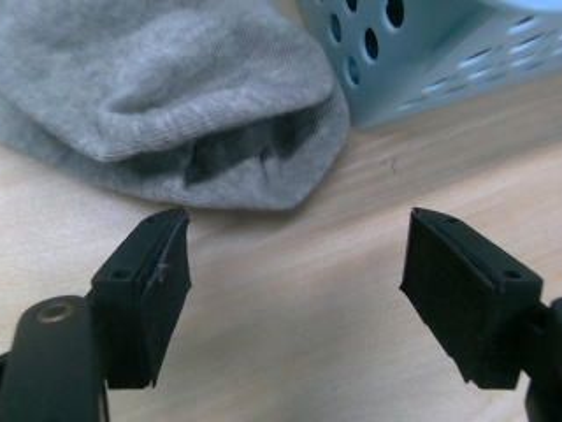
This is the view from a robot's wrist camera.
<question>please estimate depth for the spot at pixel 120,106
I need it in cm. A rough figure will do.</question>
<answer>10 centimeters.</answer>
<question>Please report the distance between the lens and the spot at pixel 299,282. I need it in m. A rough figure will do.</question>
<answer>0.13 meters.</answer>
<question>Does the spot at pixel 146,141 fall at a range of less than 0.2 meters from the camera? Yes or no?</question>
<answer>Yes.</answer>
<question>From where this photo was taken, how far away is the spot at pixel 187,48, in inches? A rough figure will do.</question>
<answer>4 inches.</answer>
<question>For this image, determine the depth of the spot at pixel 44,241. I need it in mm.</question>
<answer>117 millimeters.</answer>
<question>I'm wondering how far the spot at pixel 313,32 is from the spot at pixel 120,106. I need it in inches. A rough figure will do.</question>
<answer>3 inches.</answer>
